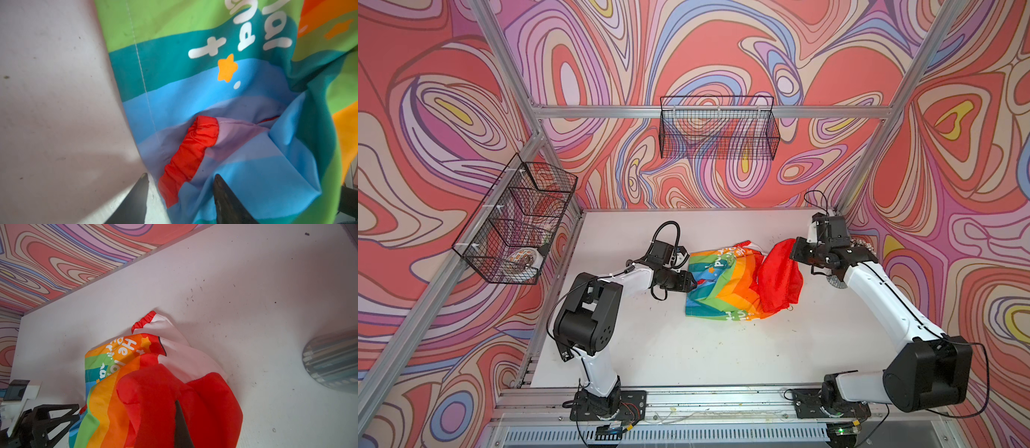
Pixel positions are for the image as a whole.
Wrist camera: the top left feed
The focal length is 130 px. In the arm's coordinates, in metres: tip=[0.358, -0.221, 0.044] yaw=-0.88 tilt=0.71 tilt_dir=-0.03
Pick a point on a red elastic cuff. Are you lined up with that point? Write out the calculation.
Red elastic cuff: pixel (191, 147)
Where the gripper would land if lowered straight down: (172, 174)
Error right in the image ~ 0.016 m
Error up in the image ~ 0.021 m
Image right, in the arm's axes = (cos(yaw), sin(yaw)) = (cos(-0.88), sin(-0.88)) = (0.637, -0.771)
Image up, in the arm's axes = (-sin(yaw), cos(yaw)) = (0.771, 0.637)
Move = error right * image right + error up * image up = 0.016 * (0.637, -0.771) + 0.021 * (0.771, 0.637) = (0.026, 0.001) m
New position = tip + move = (0.358, -0.221) + (0.026, 0.001) = (0.384, -0.220) m
Length of the move = sqrt(0.026**2 + 0.001**2) = 0.026 m
Lined up (within 0.02 m)? 0.026 >= 0.02, so no
